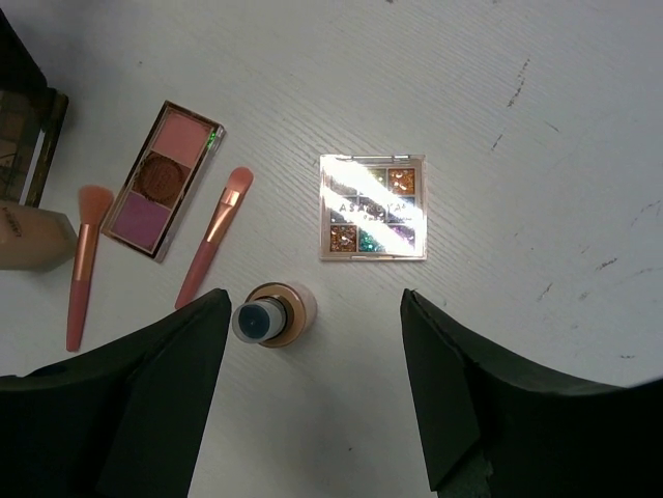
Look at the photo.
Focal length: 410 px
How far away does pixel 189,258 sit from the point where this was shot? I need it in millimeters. 285 mm.
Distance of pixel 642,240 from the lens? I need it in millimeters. 262 mm.
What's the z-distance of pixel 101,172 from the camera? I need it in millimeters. 295 mm.
